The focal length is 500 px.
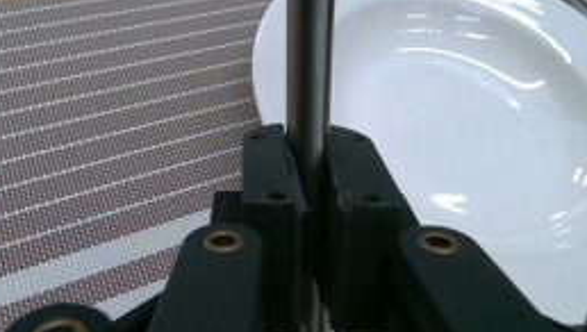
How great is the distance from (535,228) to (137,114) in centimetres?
19.0

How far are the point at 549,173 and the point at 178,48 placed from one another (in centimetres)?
19.8

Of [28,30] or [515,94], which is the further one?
[515,94]

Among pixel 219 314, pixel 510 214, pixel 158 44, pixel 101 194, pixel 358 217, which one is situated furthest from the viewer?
pixel 158 44

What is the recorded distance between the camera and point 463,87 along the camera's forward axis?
0.272 m

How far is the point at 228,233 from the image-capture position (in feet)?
0.250

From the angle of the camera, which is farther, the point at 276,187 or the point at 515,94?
the point at 515,94

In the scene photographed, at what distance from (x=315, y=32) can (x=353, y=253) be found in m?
0.039

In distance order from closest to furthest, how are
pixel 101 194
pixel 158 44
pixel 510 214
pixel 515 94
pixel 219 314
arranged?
pixel 219 314 < pixel 101 194 < pixel 510 214 < pixel 158 44 < pixel 515 94

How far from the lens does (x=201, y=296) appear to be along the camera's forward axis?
6.2 centimetres

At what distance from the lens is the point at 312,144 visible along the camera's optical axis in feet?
0.318

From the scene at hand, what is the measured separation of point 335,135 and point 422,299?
1.88 inches

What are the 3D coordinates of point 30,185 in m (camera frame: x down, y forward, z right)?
(0.008, 0.199, -0.109)

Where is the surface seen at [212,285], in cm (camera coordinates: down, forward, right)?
(1.6, 6.5, -1.1)

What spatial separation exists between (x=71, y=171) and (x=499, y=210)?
0.631 feet

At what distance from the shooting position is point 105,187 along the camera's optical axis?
0.205m

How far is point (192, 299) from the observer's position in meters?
0.062

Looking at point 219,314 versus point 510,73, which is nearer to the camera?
point 219,314

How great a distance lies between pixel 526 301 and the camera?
0.063m

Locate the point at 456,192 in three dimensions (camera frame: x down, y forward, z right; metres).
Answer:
(0.012, 0.234, 0.076)

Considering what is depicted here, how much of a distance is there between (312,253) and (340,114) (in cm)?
15.0

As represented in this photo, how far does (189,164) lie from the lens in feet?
0.721

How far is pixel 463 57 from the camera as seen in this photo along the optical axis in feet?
0.924
